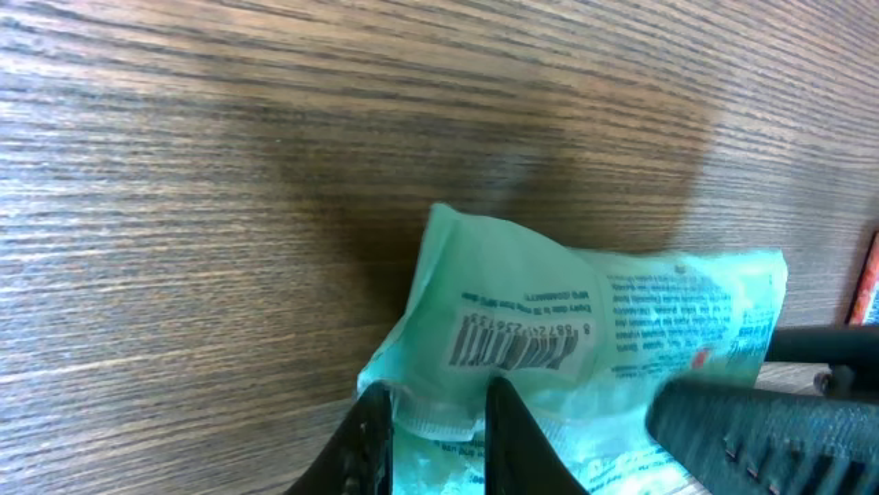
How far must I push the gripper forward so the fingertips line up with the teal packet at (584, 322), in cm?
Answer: 1.1cm
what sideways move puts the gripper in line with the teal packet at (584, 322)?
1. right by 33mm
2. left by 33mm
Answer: 1.
